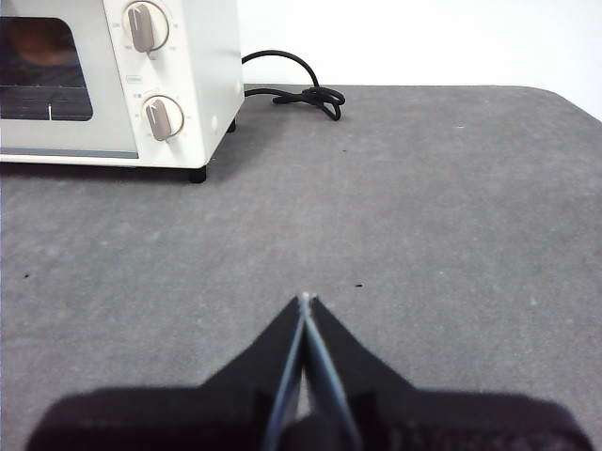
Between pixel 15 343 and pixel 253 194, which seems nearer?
pixel 15 343

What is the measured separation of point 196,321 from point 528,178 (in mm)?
381

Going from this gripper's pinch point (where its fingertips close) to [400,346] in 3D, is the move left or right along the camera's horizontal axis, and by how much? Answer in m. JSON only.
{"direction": "right", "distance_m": 0.058}

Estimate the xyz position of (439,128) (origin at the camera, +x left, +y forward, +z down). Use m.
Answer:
(-0.182, 0.590, -0.134)

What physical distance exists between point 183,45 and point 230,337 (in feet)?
0.789

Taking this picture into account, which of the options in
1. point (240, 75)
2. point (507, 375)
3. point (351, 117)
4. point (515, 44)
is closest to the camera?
point (507, 375)

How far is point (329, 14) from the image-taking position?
2.287 ft

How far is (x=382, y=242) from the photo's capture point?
1.190 ft

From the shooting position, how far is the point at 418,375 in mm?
253

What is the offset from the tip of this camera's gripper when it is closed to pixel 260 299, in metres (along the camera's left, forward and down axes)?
(0.035, 0.170, 0.028)

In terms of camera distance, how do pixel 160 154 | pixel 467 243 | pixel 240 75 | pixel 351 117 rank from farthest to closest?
pixel 351 117
pixel 240 75
pixel 160 154
pixel 467 243

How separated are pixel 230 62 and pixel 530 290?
39.2 centimetres

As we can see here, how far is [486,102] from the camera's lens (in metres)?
0.685

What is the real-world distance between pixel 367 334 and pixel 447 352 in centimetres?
5.0

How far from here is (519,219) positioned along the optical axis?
39.6cm

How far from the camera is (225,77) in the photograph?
472 mm

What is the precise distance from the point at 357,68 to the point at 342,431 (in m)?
0.742

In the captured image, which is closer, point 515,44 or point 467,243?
point 467,243

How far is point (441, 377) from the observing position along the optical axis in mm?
252

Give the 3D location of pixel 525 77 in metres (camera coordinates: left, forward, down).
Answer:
(-0.378, 0.744, -0.257)

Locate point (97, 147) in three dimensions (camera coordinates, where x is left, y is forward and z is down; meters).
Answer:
(0.203, 0.409, -0.073)

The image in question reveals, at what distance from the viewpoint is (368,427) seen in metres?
0.061

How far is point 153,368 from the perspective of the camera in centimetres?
25.4

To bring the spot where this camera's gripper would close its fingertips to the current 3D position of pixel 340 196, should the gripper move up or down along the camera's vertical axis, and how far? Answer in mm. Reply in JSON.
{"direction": "up", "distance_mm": 54}

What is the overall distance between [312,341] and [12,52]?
1.344 feet

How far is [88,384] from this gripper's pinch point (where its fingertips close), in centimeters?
18.0

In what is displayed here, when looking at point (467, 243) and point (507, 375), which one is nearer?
point (507, 375)
